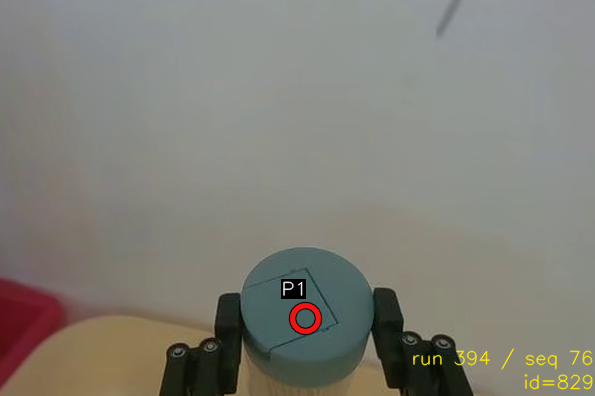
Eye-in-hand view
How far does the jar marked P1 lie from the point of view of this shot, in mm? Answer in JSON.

{"estimate_mm": 167}

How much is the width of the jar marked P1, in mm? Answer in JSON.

{"estimate_mm": 47}

